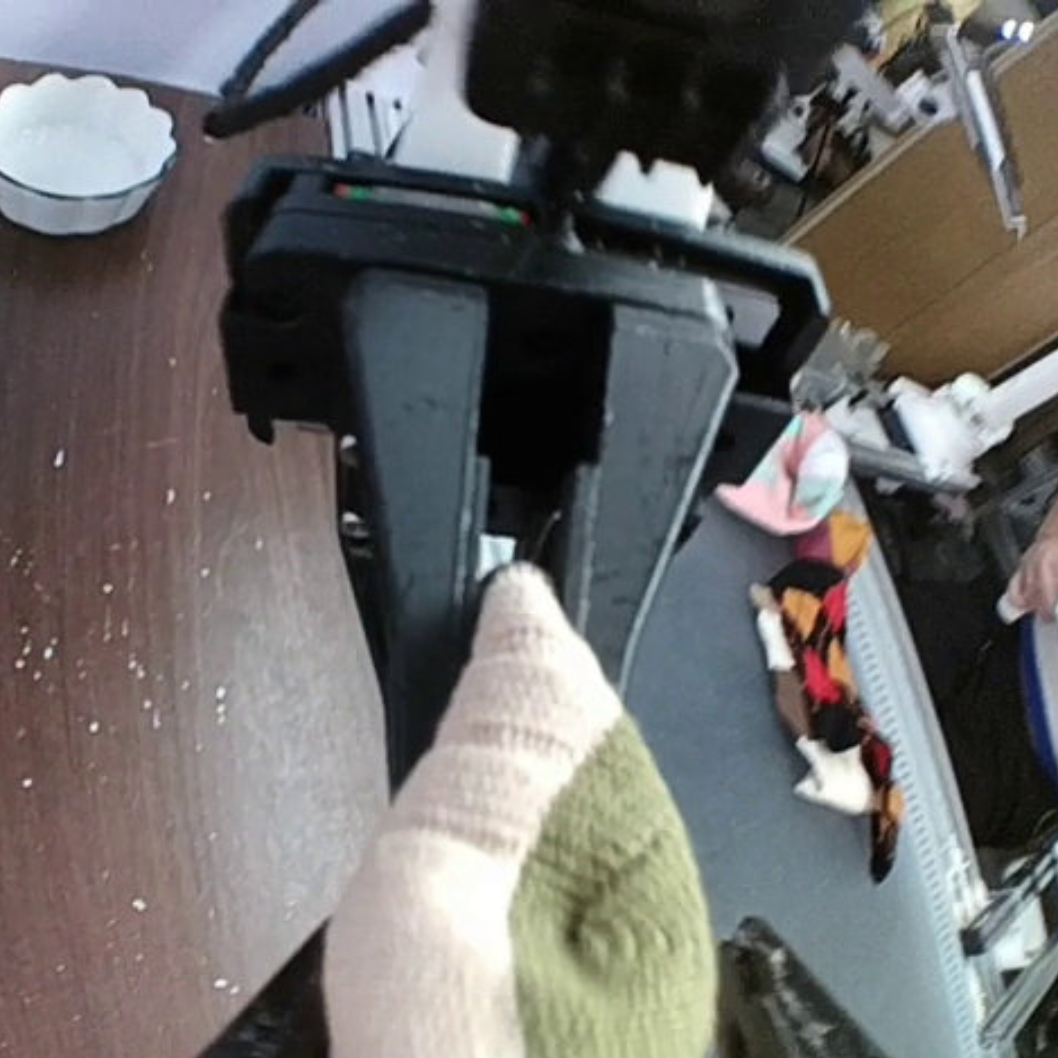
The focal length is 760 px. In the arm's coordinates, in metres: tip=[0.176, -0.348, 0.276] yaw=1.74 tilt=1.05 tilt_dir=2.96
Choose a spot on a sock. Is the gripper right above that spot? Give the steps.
Sock: pixel (522, 937)
Going straight down, the gripper lands at: (230, 941)
Gap right in the image: about -0.023 m, ignoring height (the point only appears right of the landing spot because of the viewpoint)
Gap up in the image: about 0.002 m
Image right, in the arm's axes = (cos(yaw), sin(yaw)) = (cos(1.74), sin(1.74)) = (-0.168, 0.986)
Image up, in the arm's axes = (-sin(yaw), cos(yaw)) = (-0.986, -0.168)
Move = gap right * image right + gap up * image up = -0.023 * (-0.168, 0.986) + 0.002 * (-0.986, -0.168) = (0.002, -0.023) m
Goal = tip + move = (0.176, -0.348) + (0.002, -0.023) = (0.178, -0.371) m
Distance to move = sqrt(0.002^2 + (-0.023)^2) = 0.023 m
Lined up (within 0.02 m)? 0.023 >= 0.02, so no
